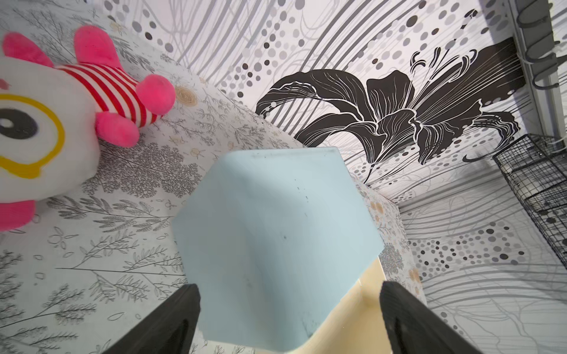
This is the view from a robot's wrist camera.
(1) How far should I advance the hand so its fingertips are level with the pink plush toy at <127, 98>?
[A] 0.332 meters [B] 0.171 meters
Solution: [B] 0.171 meters
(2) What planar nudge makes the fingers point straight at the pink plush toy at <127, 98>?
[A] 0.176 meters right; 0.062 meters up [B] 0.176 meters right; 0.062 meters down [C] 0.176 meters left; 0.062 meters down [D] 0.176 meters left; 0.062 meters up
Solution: [D] 0.176 meters left; 0.062 meters up
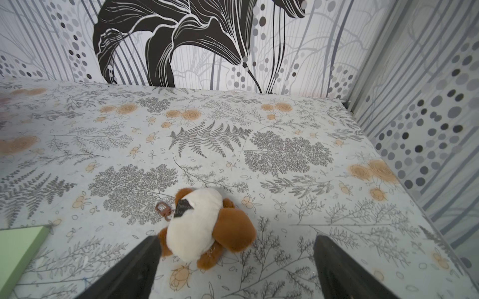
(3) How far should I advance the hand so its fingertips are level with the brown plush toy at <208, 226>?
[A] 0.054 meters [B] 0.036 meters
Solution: [A] 0.054 meters
